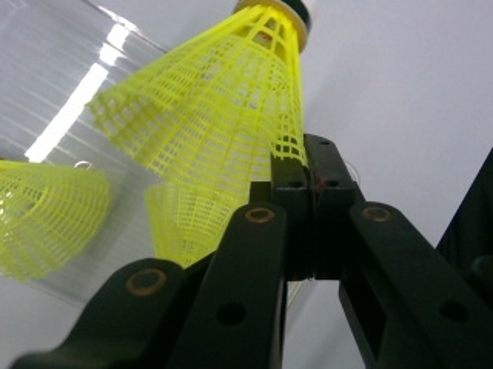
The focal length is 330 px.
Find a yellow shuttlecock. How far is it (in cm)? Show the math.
Location: (37, 203)
Edges: (14, 276), (35, 163)
Span in pixels = √((35 − 14)² + (276 − 163)²) = 115 px
True span ≈ 6.1 cm
Distance from the camera = focal length × true span / span in pixels = 330 × 6.1 / 115 = 17.5 cm
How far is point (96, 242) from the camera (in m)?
0.208
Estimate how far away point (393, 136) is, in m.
0.243
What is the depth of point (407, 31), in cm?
24.1
